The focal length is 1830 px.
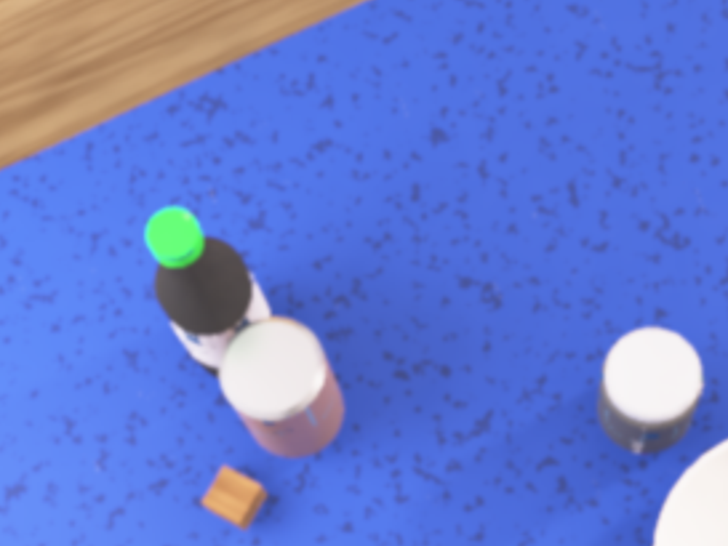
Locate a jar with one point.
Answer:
[649,390]

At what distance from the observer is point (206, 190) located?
130.3cm

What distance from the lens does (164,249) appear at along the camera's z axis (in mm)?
1045

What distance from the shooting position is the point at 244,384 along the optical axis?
1.130m

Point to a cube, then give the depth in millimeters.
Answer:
[236, 499], 1203 millimeters

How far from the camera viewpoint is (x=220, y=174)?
130.6cm

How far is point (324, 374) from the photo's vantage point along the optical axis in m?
1.131

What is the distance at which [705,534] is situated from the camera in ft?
3.897

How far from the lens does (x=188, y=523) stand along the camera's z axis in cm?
123.1

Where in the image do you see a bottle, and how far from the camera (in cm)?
(201,286), 109.6 cm
